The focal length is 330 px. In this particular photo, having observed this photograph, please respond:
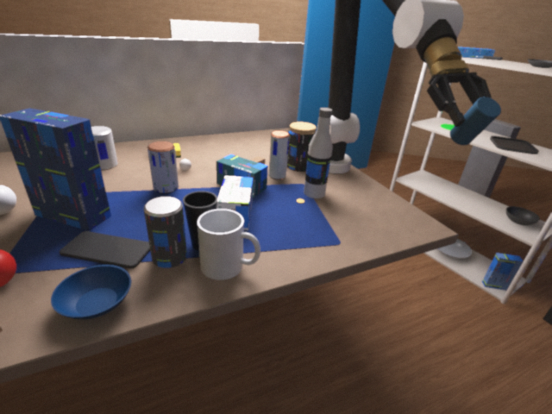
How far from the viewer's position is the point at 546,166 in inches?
48.47

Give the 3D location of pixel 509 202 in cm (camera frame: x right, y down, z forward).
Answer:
(163.9, -3.3, 233.5)

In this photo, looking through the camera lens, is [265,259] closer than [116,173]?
Yes

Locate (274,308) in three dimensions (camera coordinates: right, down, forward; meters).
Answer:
(-0.005, 0.419, 1.373)

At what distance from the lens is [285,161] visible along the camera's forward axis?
959 mm

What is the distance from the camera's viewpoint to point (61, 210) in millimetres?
706

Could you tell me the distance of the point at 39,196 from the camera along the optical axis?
27.88 inches

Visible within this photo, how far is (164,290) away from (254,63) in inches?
37.07

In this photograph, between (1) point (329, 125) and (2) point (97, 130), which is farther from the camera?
(2) point (97, 130)

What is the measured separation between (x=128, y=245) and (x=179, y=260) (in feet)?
0.40

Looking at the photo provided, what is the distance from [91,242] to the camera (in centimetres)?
66.4

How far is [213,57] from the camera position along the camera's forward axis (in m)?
1.16

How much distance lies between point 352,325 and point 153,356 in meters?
0.75

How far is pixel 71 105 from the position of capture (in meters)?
1.05

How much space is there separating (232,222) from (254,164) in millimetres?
300

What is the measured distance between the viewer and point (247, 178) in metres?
0.81

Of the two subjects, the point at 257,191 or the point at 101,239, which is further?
the point at 257,191
